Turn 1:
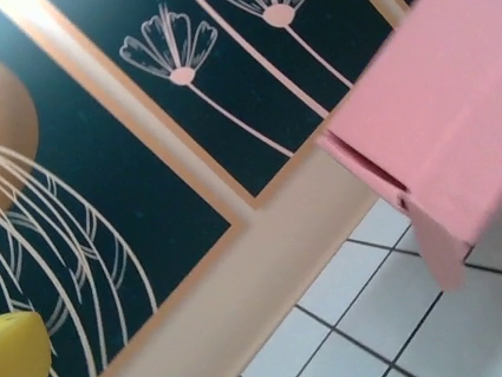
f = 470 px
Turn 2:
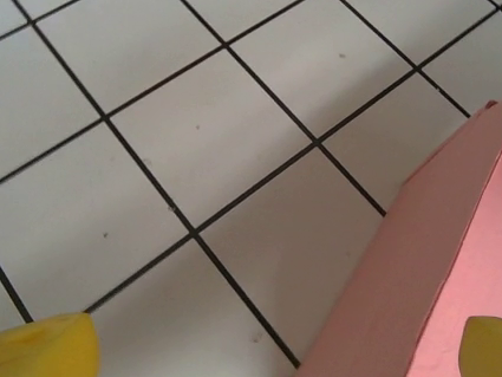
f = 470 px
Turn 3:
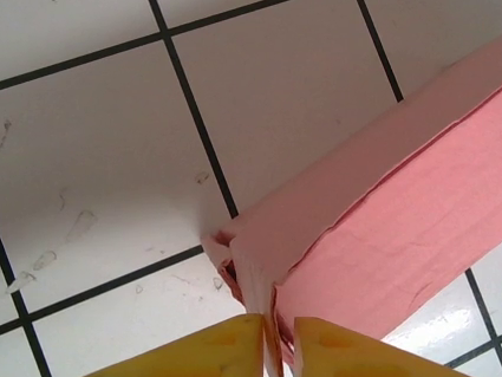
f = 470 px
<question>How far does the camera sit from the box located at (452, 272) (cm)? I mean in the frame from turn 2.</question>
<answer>15.5 cm</answer>
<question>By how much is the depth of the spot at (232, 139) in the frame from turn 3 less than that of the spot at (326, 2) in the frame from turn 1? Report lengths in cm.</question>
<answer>38.2 cm</answer>
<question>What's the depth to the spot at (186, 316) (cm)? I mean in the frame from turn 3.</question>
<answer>21.5 cm</answer>
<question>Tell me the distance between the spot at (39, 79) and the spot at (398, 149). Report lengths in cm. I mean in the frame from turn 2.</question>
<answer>24.8 cm</answer>
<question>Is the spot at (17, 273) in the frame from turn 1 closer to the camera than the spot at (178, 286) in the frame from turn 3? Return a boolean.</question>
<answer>false</answer>
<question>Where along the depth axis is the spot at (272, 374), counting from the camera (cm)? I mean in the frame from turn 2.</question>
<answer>25.7 cm</answer>
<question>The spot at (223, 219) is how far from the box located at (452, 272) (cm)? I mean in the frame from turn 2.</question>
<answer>15.7 cm</answer>
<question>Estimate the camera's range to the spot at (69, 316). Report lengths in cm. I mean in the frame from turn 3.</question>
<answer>20.8 cm</answer>
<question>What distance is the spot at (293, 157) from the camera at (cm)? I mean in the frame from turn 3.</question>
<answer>22.5 cm</answer>
